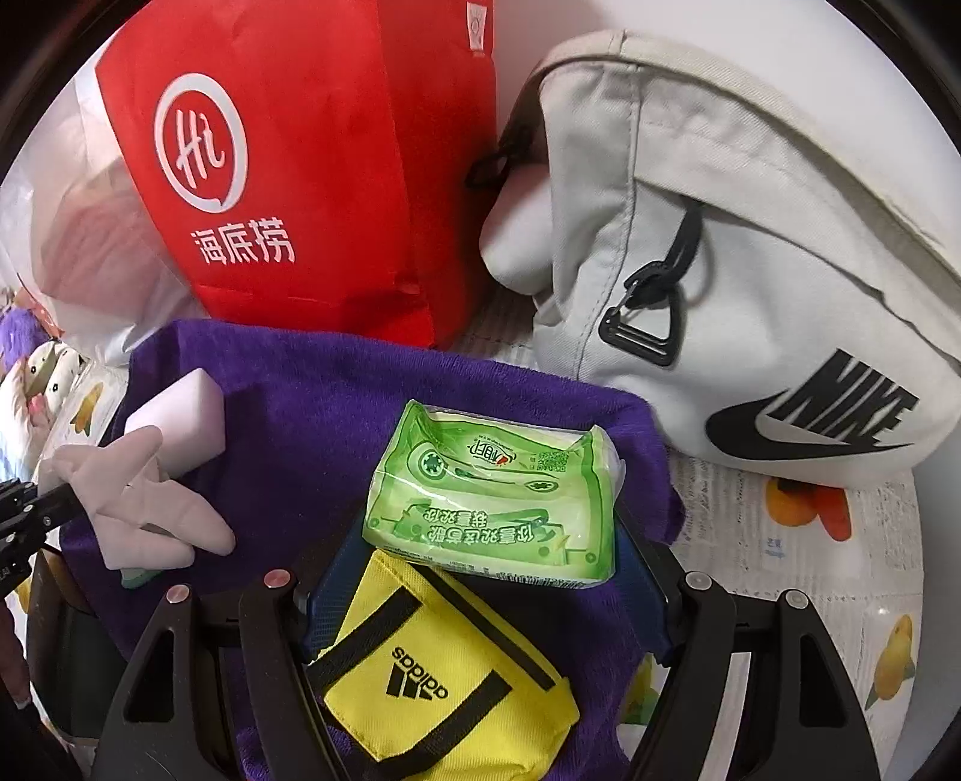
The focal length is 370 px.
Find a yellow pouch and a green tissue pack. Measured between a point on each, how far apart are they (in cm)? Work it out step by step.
Yellow pouch: at (445, 673), depth ≈ 10.8 cm
Green tissue pack: at (493, 499), depth ≈ 10.3 cm
Offset across the image ≈ 7.1 cm
Depth offset = 10.8 - 10.3 = 0.5 cm
Distance = √(offset across the image² + depth offset²) = √(7.1² + 0.5²) = 7.1 cm
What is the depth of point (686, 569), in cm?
14.7
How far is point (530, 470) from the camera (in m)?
0.110
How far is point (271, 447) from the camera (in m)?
0.184
